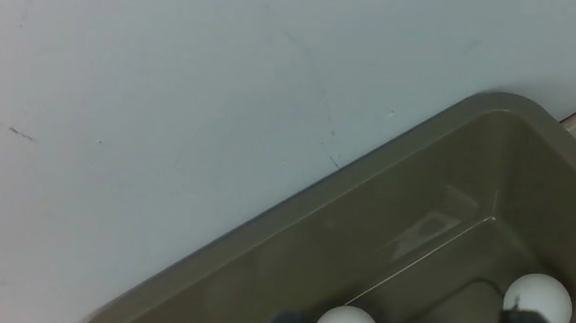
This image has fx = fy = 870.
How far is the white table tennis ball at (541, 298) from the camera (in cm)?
50.9
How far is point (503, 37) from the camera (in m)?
0.51
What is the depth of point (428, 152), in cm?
51.4
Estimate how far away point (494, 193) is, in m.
0.57
